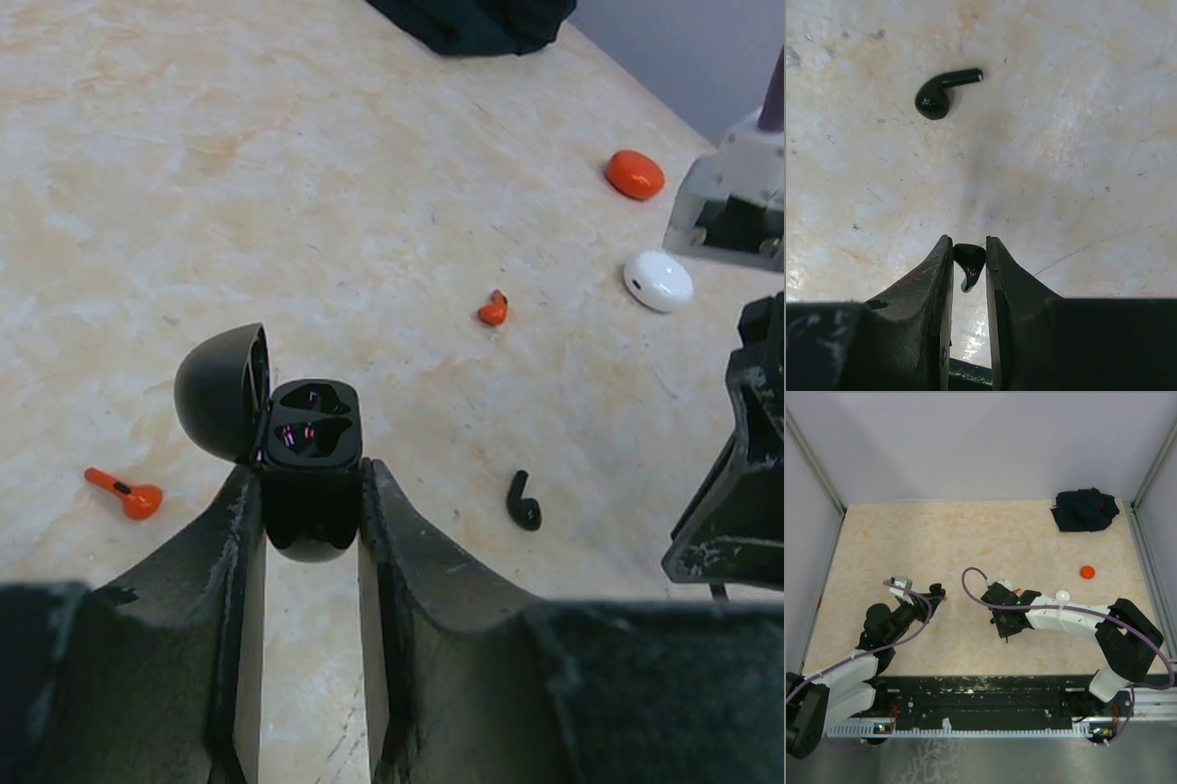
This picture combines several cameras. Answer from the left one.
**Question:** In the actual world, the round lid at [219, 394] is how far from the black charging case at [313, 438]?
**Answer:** 0.021 m.

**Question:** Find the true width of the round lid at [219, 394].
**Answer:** 0.020 m.

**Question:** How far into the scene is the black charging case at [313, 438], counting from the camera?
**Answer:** 0.129 m.

